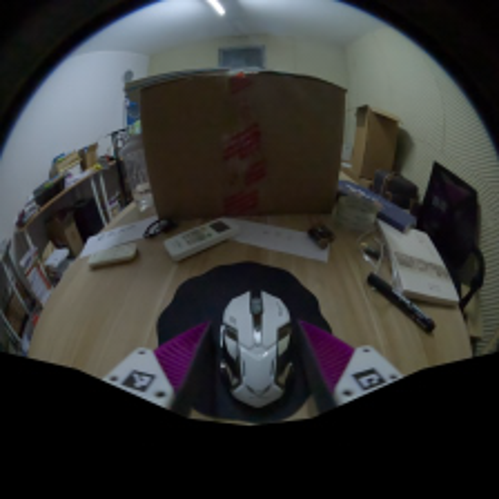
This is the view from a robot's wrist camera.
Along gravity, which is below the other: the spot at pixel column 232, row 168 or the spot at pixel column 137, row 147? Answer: spot at pixel column 232, row 168
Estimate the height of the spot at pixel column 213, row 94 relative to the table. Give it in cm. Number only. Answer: 26.6
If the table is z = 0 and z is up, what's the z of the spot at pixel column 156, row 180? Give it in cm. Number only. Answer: 10.3
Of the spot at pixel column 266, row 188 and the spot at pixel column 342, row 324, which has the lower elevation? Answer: spot at pixel column 342, row 324
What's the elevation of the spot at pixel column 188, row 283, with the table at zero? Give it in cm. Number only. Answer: 0.0
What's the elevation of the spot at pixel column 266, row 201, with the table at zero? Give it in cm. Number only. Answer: 3.5
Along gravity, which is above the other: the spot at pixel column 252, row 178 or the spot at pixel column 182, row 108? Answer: spot at pixel column 182, row 108
